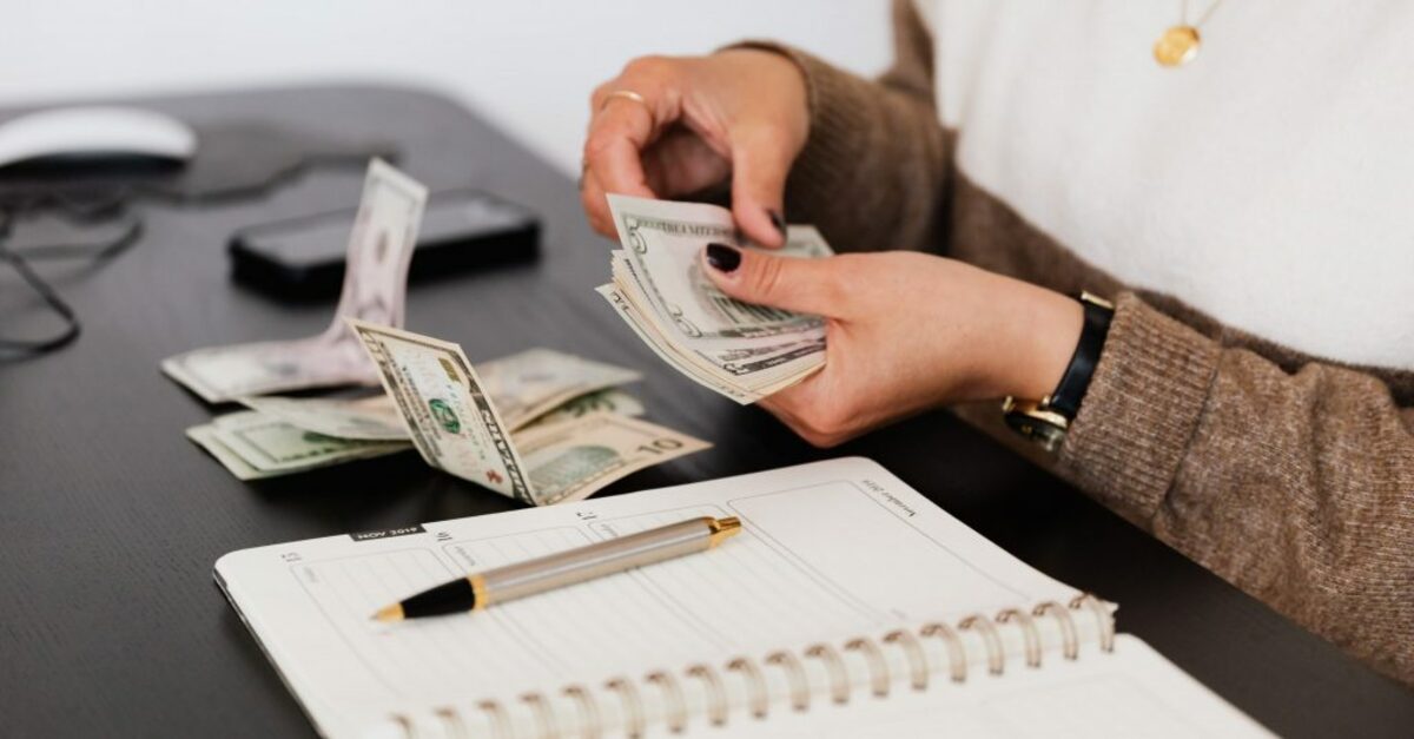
The camera is separated from the spot at (33, 213) by one hundred three centimetres.
In the comparison between the wristwatch @ (1070, 384) and the pen @ (563, 569), the closer to the camera is the pen.
Measured from the camera, the black smartphone @ (433, 255) is ninety-nine centimetres away.
The depth of the spot at (77, 242) is ninety-nine centimetres.
